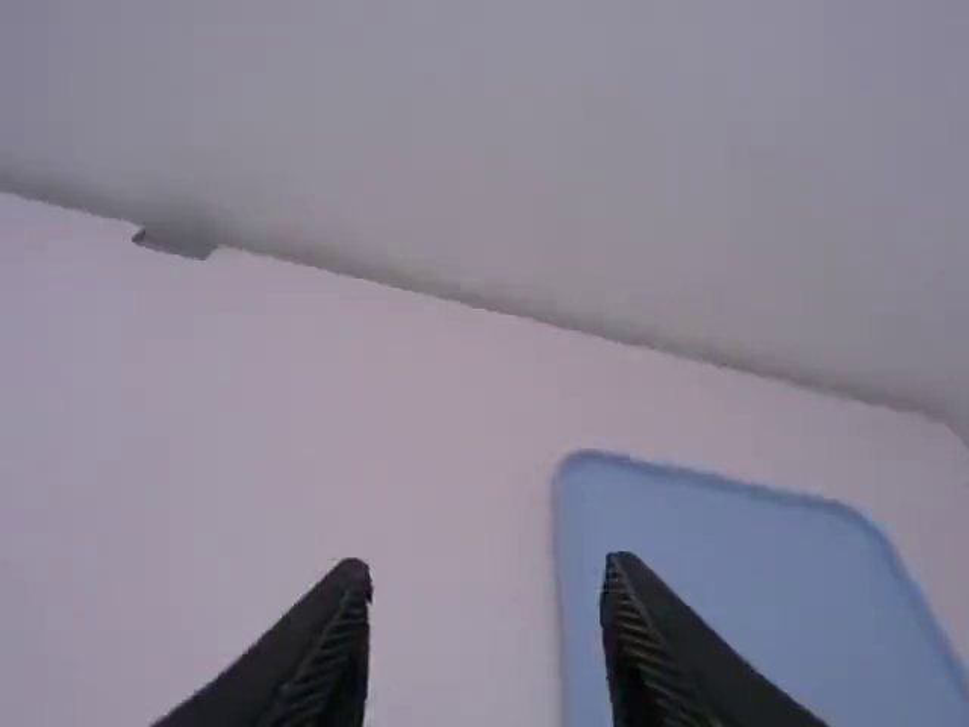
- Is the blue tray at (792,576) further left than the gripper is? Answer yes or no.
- no
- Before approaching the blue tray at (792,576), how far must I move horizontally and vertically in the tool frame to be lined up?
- Shift 21.1 centimetres to the right and 23.5 centimetres down.
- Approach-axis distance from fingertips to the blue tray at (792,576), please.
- Looks like 23.7 centimetres.
